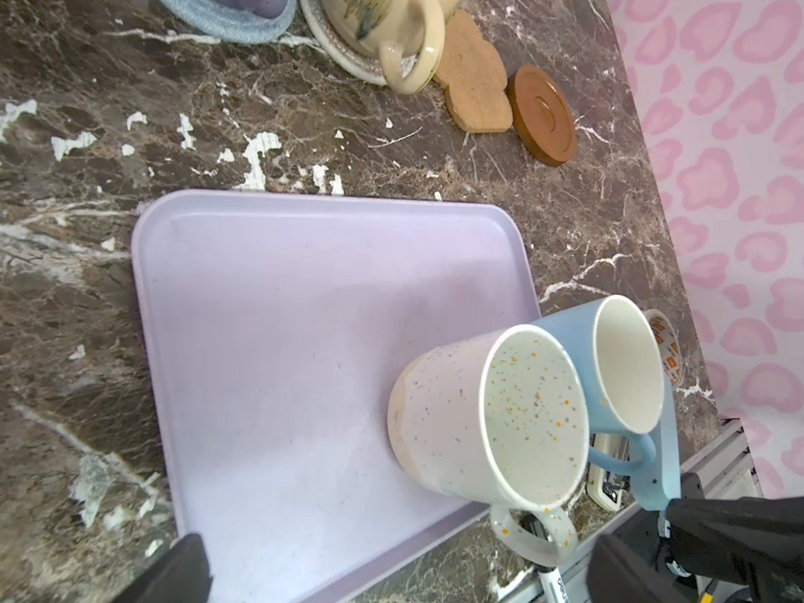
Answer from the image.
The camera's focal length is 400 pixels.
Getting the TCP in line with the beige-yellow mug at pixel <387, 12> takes 0.0 centimeters left and 14.4 centimeters up.
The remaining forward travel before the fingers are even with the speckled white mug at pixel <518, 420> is 14.8 centimeters.
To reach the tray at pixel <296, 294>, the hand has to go left.
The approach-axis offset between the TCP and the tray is 17.0 centimeters.
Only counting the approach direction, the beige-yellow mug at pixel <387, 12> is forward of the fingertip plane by 25.6 centimeters.
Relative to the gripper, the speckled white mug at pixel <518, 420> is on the right.
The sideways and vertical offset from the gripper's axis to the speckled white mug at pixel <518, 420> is 8.4 centimeters right and 8.1 centimeters down.
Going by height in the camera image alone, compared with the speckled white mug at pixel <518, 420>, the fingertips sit lower.
